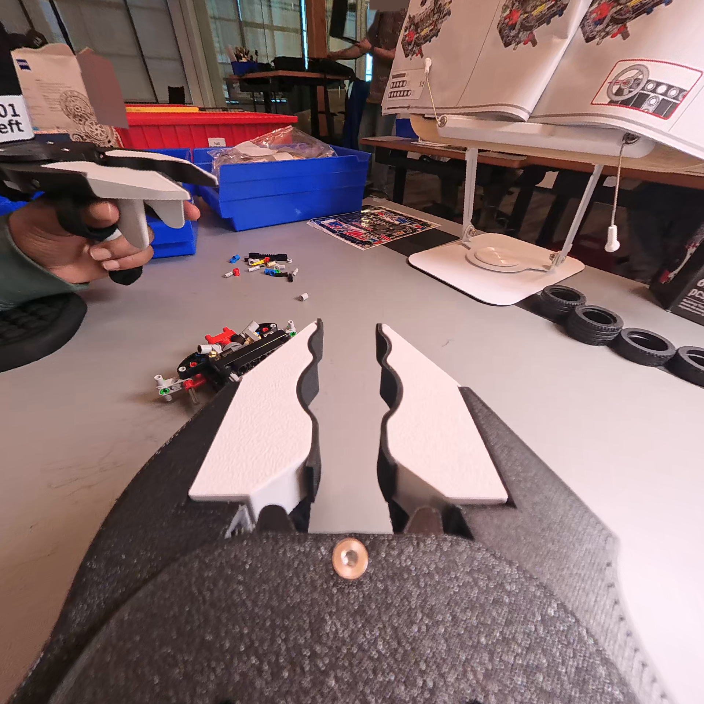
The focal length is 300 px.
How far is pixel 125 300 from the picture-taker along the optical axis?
34.2 cm

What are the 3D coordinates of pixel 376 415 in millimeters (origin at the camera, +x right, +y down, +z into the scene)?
(18, 49, 224)

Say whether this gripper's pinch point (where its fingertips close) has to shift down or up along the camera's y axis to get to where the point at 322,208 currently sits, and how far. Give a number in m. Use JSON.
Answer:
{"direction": "up", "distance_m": 0.265}

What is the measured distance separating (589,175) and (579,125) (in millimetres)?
1431

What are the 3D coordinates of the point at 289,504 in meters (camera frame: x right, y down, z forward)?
(-0.015, 0.037, 0.071)

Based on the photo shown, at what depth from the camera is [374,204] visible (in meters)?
0.68

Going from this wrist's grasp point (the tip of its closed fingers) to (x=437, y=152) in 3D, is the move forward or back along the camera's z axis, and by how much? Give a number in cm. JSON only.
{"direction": "forward", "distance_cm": 148.9}

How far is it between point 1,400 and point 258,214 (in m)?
0.41

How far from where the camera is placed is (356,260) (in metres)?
0.44

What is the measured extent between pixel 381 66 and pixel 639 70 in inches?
127.89

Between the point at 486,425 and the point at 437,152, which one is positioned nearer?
the point at 486,425

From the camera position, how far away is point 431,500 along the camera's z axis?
65 mm

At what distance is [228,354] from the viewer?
8.50 inches

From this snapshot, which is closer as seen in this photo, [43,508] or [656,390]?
[43,508]

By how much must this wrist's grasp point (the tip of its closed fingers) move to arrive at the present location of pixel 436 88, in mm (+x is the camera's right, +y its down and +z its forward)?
(105, -313, 214)

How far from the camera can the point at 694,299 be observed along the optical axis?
0.32m

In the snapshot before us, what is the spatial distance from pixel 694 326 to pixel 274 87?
3.71 m

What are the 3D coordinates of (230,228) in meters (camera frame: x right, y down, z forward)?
(-0.217, -0.221, 0.530)

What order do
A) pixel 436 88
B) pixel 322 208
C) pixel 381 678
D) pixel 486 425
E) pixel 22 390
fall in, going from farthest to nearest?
1. pixel 322 208
2. pixel 436 88
3. pixel 22 390
4. pixel 486 425
5. pixel 381 678

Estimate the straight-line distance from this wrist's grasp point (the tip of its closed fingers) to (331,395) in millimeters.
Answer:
100

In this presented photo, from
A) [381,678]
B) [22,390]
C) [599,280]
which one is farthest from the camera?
[599,280]

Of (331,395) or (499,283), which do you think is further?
(499,283)

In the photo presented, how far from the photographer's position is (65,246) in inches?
10.36

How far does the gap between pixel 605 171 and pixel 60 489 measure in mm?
1724

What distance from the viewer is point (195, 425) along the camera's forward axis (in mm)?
79

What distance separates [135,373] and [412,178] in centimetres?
420.8

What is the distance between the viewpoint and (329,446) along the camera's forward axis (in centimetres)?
20.3
